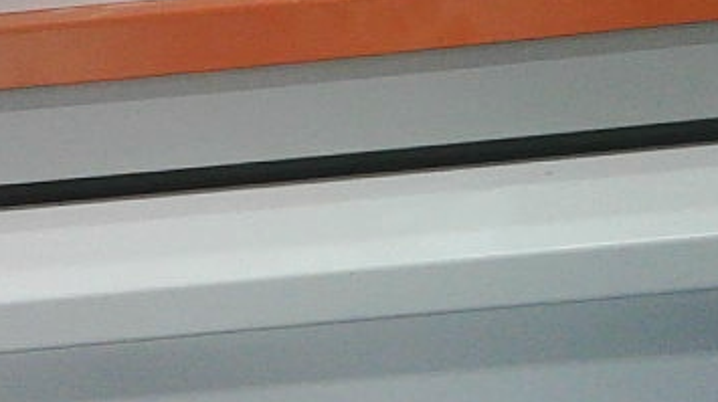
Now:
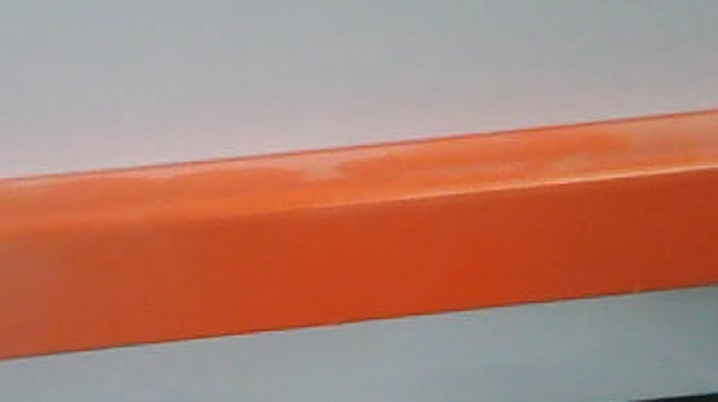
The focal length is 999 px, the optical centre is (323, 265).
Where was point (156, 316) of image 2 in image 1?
[321, 41]
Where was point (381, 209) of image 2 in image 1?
out of view
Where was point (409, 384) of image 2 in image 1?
[449, 102]
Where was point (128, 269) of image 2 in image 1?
[309, 15]
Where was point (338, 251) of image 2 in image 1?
[411, 7]
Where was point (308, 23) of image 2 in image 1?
out of view
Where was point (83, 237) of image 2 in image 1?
out of view
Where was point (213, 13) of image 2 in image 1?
out of view
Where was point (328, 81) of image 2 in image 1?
out of view
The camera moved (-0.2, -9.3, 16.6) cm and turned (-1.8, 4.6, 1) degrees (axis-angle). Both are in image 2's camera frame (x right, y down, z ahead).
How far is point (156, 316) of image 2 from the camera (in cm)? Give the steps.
Match in image 1: (321, 41)
Lens distortion: small
With the camera's turn undone = (321, 41) rotated by (1.8, -4.6, -1) degrees = (236, 8)
Disparity in y = 8 - 316 = -308 px
Pixels from centre = 8 - 265 = -257 px
Depth = (focal length * move down - pixels from centre * move ahead) / disparity = (999 * (-9.3) - (-257) * 16.6) / (-308) = (-9290.7 - (-4266.2)) / (-308) = -5024.5 / (-308) = 16.3 cm
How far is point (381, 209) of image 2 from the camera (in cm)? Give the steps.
Match in image 1: out of view, so can't triangulate
Depth ~ 15.8 cm
